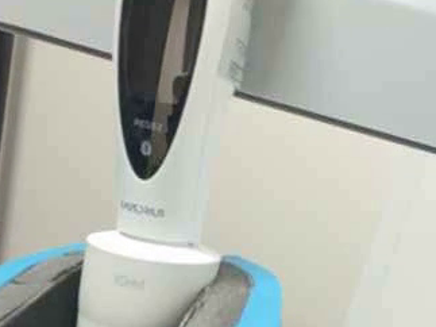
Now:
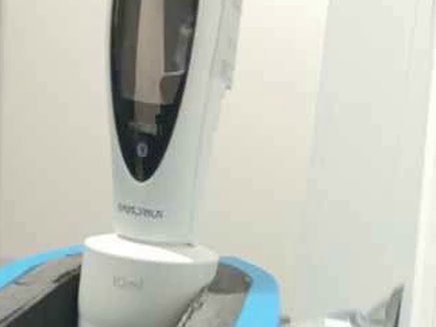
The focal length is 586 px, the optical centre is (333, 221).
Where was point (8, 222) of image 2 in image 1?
[40, 163]
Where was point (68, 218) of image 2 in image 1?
[101, 171]
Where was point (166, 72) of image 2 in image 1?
moved
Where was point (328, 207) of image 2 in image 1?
out of view
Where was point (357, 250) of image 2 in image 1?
out of view
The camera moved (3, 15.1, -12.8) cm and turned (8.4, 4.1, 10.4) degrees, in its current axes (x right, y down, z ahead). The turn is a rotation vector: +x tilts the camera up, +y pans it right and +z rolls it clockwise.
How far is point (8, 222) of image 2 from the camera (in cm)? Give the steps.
Same point in image 1: (40, 163)
Lens distortion: too large to triangulate
Depth ≈ 114.7 cm
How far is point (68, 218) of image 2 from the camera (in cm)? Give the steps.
Same point in image 1: (101, 171)
Lens distortion: small
With the camera's turn undone = (101, 171) rotated by (-8.4, -4.1, -10.4) degrees = (53, 305)
Shift in y = 305 − 218 = 87 px
Pixels from centre = 305 − 221 = 84 px
Depth = (focal length × move down − pixels from centre × move ahead) ÷ shift = (586 × 15.1 − 84 × (-12.8)) ÷ 87 = (8848.6 − (-1075.2)) ÷ 87 = 9923.8 ÷ 87 = 114.1 cm
